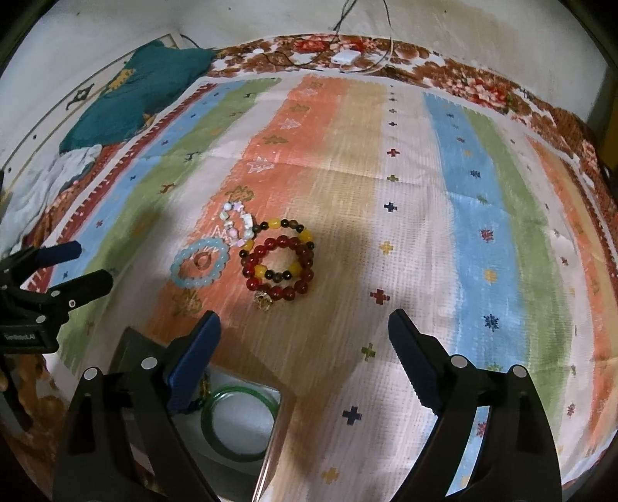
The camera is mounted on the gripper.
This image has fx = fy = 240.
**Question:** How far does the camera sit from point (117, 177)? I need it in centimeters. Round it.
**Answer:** 37cm

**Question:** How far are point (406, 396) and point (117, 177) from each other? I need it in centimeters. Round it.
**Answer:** 61cm

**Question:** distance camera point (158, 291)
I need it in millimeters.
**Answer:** 234mm

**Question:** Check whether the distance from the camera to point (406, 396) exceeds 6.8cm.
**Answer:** Yes

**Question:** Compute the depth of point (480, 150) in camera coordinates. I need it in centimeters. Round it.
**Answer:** 34cm

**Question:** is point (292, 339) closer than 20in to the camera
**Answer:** Yes

